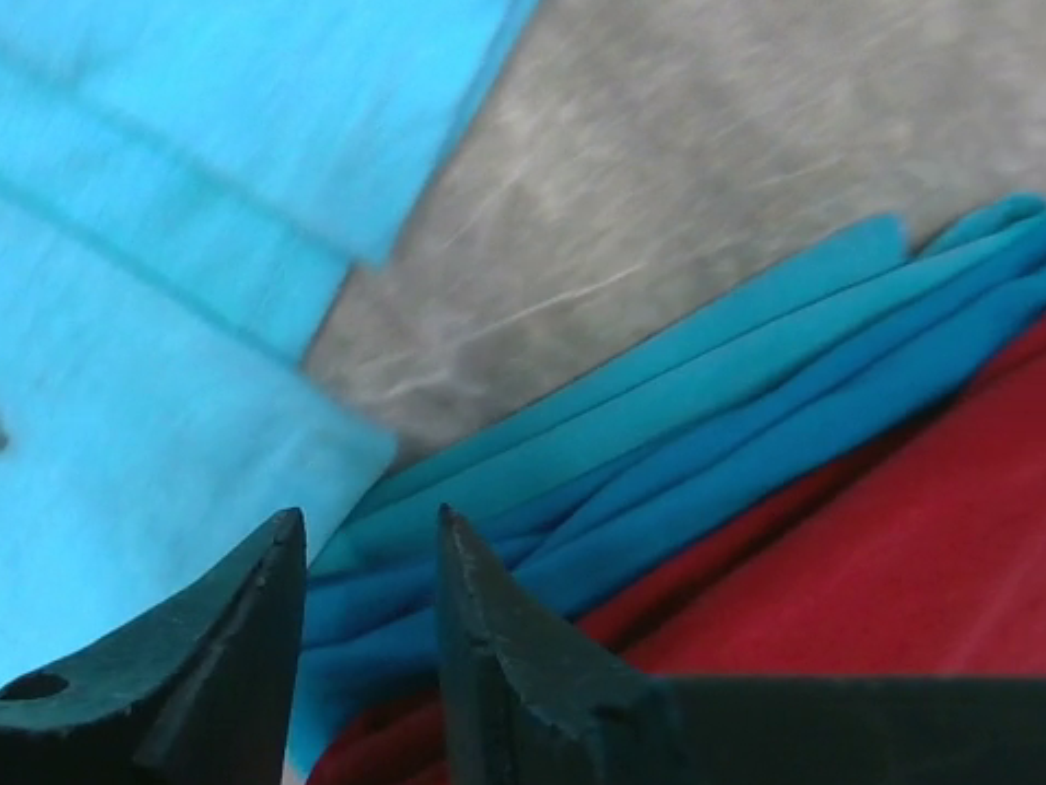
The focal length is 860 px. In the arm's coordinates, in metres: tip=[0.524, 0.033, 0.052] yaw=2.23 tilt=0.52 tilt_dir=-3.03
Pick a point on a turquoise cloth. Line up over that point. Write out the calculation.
Turquoise cloth: pixel (670, 493)
Spot straight below the gripper: (325, 443)
Gap right in the image ≈ 0.060 m
Gap up in the image ≈ -0.002 m
Image right, in the arm's axes = (cos(yaw), sin(yaw)) = (cos(2.23), sin(2.23)) = (-0.612, 0.790)
Image up, in the arm's axes = (-sin(yaw), cos(yaw)) = (-0.790, -0.612)
Move = gap right × image right + gap up × image up = 0.060 × (-0.612, 0.790) + (-0.002) × (-0.790, -0.612) = (-0.035, 0.049) m
Target = tip + move = (0.524, 0.033) + (-0.035, 0.049) = (0.489, 0.082) m
Length of the move = √((-0.035)² + 0.049²) = 0.060 m
Already lined up (within 0.02 m)? 0.060 ≥ 0.02, so no
